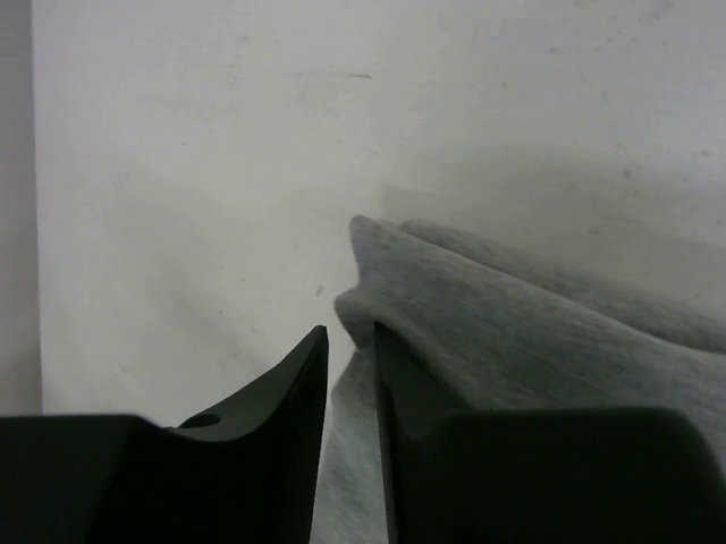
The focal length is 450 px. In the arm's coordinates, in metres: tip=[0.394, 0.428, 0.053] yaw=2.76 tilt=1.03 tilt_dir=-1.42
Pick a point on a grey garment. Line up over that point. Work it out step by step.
Grey garment: at (520, 331)
Going straight down, the gripper lands at: (361, 331)
Offset right in the image ≈ 0.056 m
Offset up in the image ≈ 0.005 m
Image right, in the arm's axes = (cos(yaw), sin(yaw)) = (cos(2.76), sin(2.76)) = (-0.928, 0.372)
Image up, in the arm's axes = (-sin(yaw), cos(yaw)) = (-0.372, -0.928)
Move = offset right × image right + offset up × image up = 0.056 × (-0.928, 0.372) + 0.005 × (-0.372, -0.928) = (-0.054, 0.016) m
New position = tip + move = (0.394, 0.428) + (-0.054, 0.016) = (0.340, 0.444) m
Distance to move = √((-0.054)² + 0.016²) = 0.056 m
Already lined up (within 0.02 m)? 0.056 ≥ 0.02, so no
